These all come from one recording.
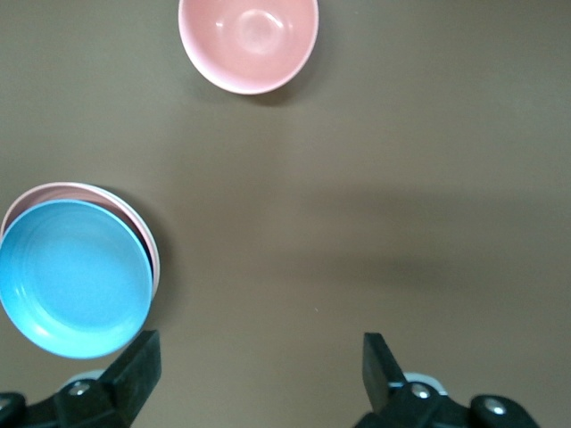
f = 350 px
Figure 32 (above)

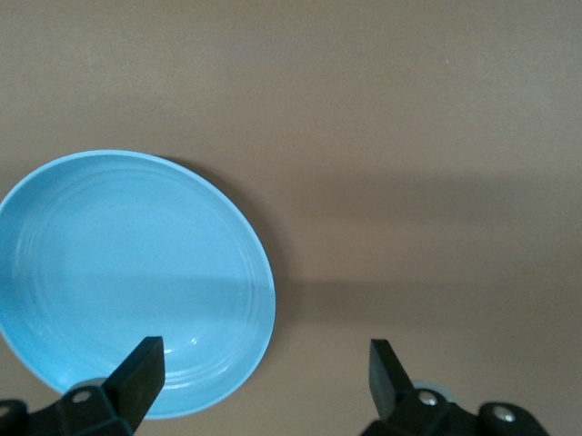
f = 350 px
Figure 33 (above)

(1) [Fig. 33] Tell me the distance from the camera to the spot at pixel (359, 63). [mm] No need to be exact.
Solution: 218 mm
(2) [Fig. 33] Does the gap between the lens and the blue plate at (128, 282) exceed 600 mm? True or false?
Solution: false
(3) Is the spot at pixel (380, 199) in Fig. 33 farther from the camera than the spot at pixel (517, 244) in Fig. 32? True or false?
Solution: false
